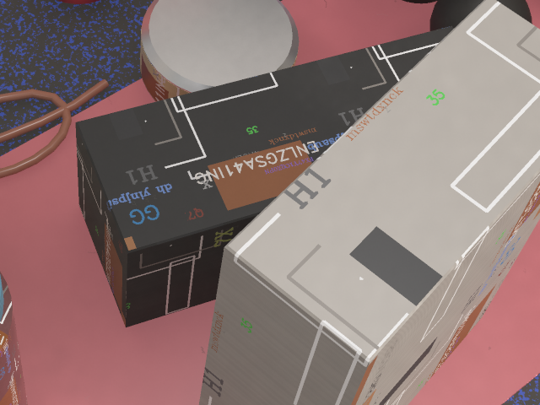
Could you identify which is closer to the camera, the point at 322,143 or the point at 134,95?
the point at 322,143

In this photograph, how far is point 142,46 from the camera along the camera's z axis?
2.051 ft

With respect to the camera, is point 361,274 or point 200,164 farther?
point 200,164

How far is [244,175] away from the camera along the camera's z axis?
0.534m

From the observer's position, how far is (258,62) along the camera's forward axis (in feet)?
2.033

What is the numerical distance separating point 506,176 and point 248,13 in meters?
0.270

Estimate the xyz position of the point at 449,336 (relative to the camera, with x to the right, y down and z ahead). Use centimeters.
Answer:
(7.8, 5.8, 51.3)

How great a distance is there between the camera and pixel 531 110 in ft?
1.373

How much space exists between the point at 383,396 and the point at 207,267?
129 millimetres

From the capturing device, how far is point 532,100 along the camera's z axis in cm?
42.1

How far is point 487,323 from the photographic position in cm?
59.1

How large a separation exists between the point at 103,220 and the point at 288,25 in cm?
16.4

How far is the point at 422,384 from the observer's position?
0.555 metres

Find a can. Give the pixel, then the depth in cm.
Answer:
(213, 43), 62.3 cm

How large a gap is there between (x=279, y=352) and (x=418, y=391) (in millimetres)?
182

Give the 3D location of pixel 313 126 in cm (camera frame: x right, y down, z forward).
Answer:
(2.0, -3.6, 55.3)

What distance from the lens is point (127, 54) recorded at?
0.660m

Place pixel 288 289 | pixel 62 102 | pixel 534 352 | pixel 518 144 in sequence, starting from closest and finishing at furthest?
1. pixel 288 289
2. pixel 518 144
3. pixel 534 352
4. pixel 62 102
